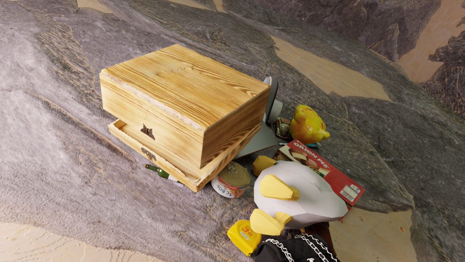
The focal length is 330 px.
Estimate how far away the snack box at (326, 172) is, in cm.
90.6
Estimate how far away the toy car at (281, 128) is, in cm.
109.5
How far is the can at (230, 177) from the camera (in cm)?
77.0
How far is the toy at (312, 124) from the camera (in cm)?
109.9
